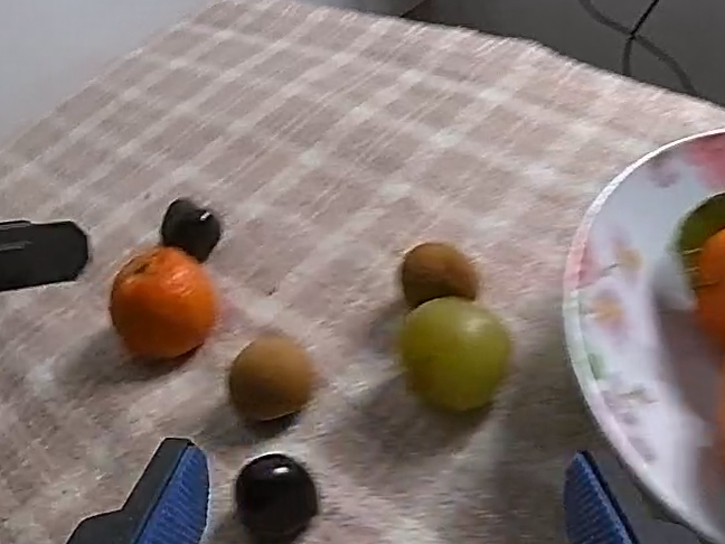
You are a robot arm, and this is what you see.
Could you say which is larger in real life, the small dark round fruit near (278, 499) or the green fruit near (452, 343)? -> green fruit
Does the flowered plate near (645, 363) need moving right or left to be centred horizontally in the frame? -> left
To place the green fruit near (452, 343) at the small dark round fruit near (278, 499), would a person move it down or up in the picture? -> down
